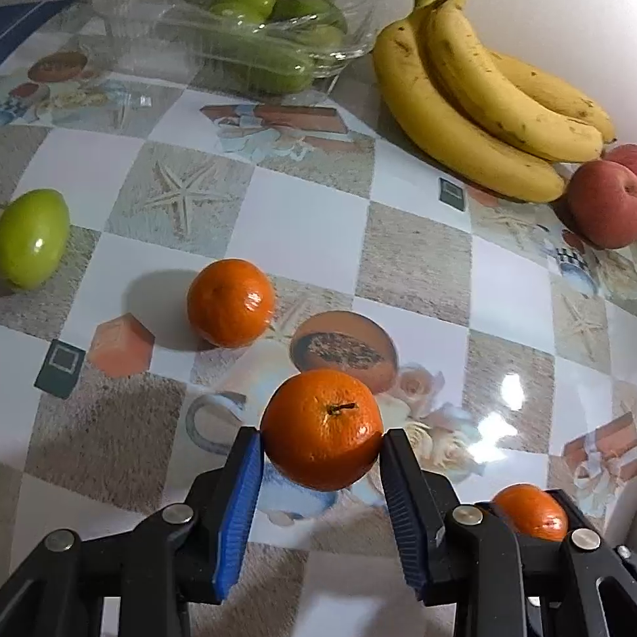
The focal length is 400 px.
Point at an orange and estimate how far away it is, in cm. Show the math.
Pixel: (322, 425)
Edges: (269, 402), (376, 455)
Span in the image = √((376 − 269)² + (455 − 402)²) = 119 px
Real span ≈ 3.6 cm
Depth = focal length × real span / span in the image = 400 × 3.6 / 119 = 12.1 cm
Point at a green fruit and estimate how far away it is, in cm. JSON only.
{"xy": [31, 232], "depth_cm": 13.9}
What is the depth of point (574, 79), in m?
0.26
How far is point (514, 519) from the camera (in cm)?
12.3
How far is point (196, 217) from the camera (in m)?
0.19
